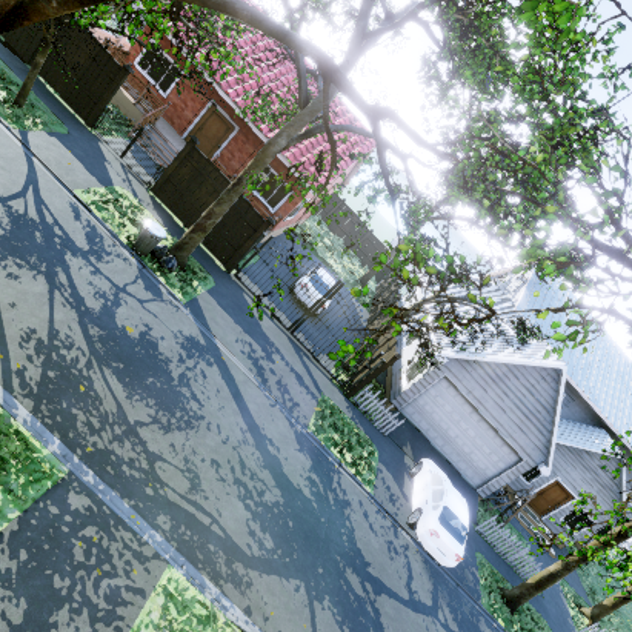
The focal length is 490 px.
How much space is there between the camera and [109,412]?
952cm

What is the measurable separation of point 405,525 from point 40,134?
16713 millimetres

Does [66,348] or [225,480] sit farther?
[225,480]

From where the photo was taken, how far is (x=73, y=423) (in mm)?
8694

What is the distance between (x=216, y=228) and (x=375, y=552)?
12142mm

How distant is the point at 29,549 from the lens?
21.5ft

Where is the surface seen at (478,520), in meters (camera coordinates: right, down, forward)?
(6.93, 8.76, 20.56)

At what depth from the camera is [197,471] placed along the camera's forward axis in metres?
10.2

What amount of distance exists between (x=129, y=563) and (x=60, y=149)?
1303 centimetres

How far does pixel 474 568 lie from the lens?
1713 cm

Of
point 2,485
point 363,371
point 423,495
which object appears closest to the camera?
point 2,485

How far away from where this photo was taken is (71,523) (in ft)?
23.9

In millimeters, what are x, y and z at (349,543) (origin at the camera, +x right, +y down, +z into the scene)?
(883, 6001, 12558)

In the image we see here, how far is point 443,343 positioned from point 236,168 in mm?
12275

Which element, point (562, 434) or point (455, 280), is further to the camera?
point (562, 434)

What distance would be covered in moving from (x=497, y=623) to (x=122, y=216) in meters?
17.8

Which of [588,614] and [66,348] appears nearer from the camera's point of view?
[66,348]

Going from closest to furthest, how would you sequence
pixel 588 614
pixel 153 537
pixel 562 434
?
pixel 153 537 < pixel 588 614 < pixel 562 434

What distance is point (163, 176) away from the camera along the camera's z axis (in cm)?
1795

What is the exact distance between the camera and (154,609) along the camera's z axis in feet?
24.0

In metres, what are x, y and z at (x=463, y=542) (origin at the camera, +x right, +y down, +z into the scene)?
(4.69, 7.22, 15.30)

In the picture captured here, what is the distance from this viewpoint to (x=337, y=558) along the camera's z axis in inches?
461

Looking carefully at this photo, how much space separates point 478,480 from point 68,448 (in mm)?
17876
